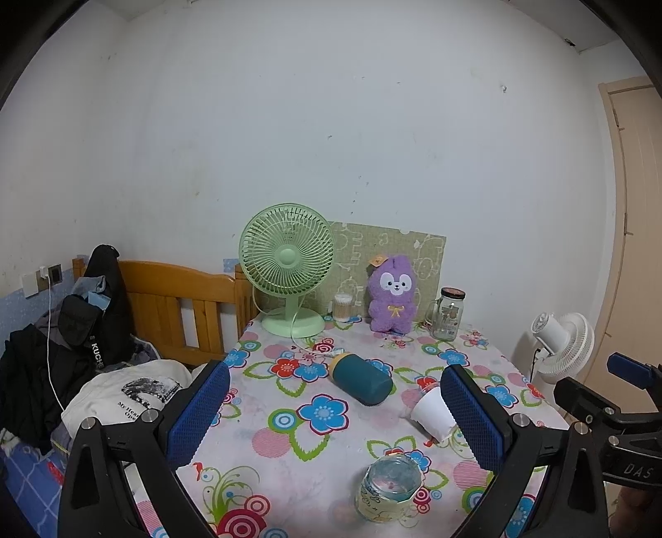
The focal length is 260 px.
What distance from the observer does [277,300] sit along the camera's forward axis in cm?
78.8

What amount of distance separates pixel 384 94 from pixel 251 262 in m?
0.648

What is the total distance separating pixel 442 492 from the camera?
228mm

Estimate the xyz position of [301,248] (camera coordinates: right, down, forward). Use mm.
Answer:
(-69, -87, 538)

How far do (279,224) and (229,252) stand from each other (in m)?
0.307

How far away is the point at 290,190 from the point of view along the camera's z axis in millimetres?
698

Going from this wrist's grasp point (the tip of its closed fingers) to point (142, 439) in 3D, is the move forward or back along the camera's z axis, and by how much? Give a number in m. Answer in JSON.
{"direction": "back", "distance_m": 0.080}

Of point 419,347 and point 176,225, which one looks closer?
point 419,347

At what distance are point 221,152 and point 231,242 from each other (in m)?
0.294

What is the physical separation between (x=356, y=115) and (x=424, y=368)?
721 mm

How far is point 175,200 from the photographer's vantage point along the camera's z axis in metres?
0.692

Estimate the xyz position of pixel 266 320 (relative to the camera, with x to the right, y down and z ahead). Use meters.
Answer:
(-0.183, 0.085, 0.680)

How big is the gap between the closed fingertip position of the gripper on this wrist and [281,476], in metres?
0.247

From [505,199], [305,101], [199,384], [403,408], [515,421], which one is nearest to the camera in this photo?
[515,421]

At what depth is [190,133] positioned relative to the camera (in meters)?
0.627

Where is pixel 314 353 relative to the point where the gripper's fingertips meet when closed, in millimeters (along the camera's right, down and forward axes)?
(-42, 112, 440)

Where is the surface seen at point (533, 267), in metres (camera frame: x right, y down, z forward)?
(0.772, -0.084, 0.752)

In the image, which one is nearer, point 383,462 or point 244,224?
point 383,462

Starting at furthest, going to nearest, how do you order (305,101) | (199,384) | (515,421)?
(305,101) → (199,384) → (515,421)

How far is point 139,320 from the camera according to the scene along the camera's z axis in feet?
2.537

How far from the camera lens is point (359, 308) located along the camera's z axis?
0.799 metres

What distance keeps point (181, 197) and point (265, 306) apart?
1.533ft

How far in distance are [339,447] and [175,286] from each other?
72.2 cm

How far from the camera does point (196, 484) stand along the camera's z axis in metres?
0.210

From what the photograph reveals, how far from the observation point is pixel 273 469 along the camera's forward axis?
263mm

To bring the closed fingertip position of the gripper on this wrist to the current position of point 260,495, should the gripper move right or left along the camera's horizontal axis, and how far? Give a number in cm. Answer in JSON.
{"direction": "left", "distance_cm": 8.6}

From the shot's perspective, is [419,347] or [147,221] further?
[147,221]
